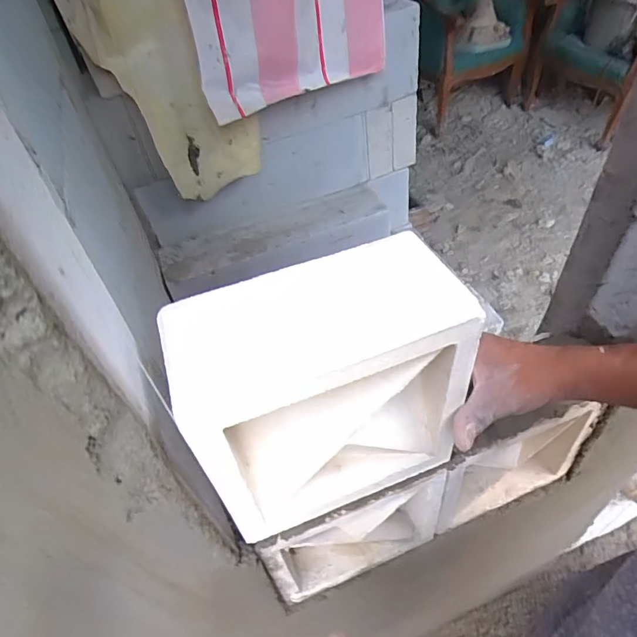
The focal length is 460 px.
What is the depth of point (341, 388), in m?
0.314
